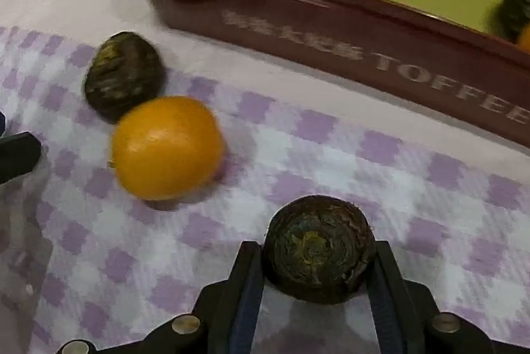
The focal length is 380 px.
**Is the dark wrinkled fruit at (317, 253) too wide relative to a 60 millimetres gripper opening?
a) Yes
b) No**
b

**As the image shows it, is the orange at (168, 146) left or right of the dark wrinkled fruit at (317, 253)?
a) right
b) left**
b

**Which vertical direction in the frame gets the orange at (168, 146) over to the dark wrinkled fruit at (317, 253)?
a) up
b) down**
b

